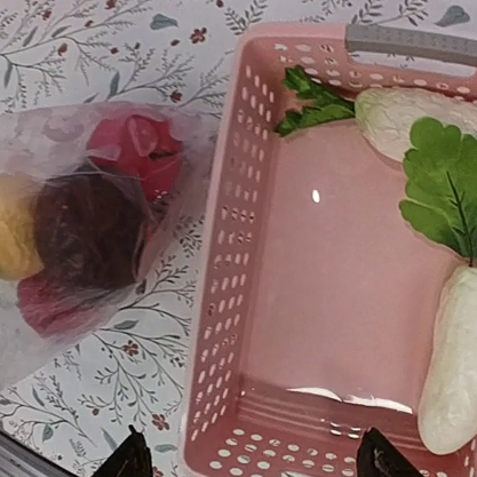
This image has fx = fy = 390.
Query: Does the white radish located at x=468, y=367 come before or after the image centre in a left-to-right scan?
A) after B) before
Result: A
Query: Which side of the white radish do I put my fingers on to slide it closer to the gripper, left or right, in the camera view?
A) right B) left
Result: A
